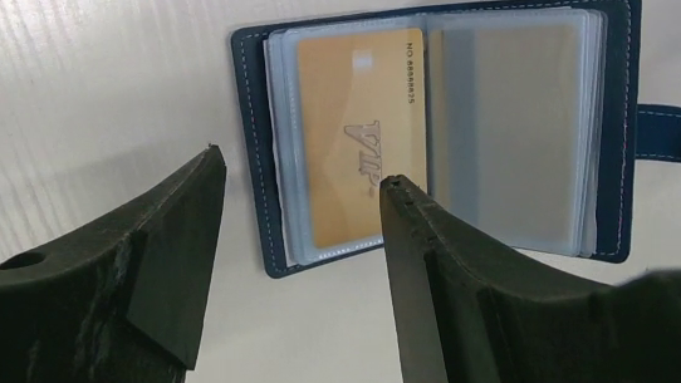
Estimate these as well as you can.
(1) How big is the tan-gold card at (362, 80) along its longest side, in mm?
Solution: It's 85 mm long.
